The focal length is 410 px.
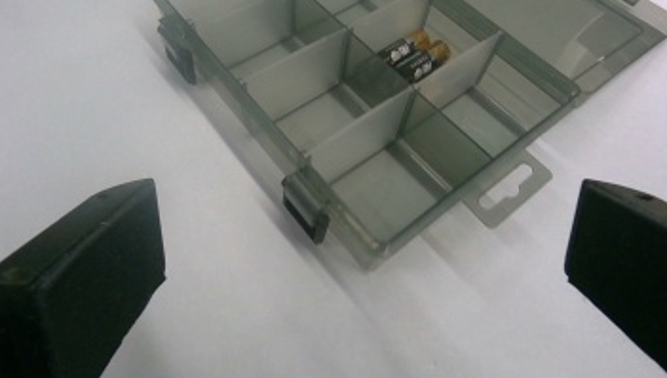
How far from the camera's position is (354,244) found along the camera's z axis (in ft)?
0.562

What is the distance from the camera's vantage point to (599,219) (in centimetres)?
8.3

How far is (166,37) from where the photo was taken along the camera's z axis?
0.211 metres

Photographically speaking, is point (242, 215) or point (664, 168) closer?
point (242, 215)

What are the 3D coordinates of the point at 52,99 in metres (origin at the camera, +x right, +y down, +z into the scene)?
(-0.157, -0.050, 0.224)

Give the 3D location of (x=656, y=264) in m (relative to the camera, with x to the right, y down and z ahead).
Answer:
(0.056, 0.013, 0.073)

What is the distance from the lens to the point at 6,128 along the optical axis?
0.703 feet

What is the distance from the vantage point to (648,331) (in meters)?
0.076

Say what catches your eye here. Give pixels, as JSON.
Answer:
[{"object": "smoky translucent plastic compartment box", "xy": [369, 109]}]

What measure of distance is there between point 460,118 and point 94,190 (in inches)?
7.74

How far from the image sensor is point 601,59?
0.845 feet

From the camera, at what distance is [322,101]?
0.232 metres

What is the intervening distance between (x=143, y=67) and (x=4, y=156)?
0.281 ft

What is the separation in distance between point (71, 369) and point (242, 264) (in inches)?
5.08

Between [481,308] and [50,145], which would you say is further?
[50,145]

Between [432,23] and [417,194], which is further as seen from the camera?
[432,23]

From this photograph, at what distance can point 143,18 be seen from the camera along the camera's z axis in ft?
0.843

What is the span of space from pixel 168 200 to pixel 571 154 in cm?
21.4
